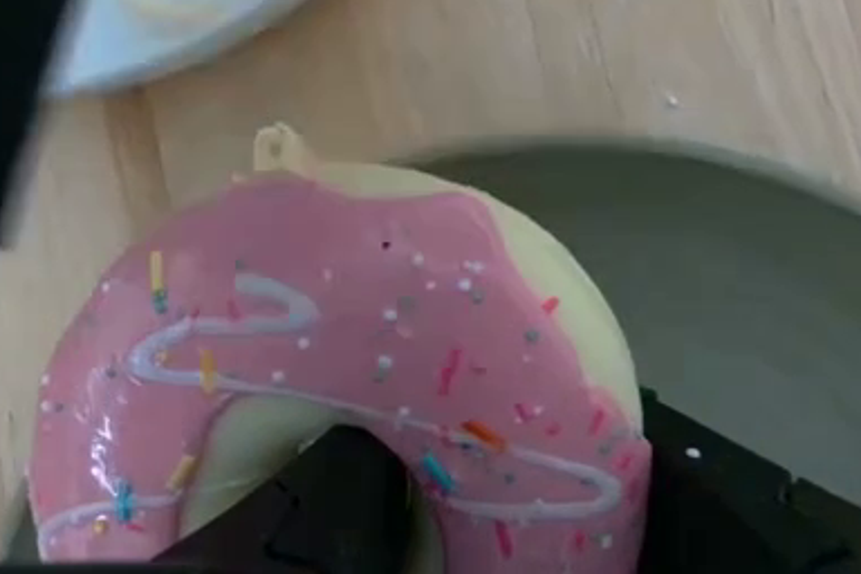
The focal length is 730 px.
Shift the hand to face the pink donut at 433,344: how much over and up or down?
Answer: left: 0.011 metres, up: 0.024 metres
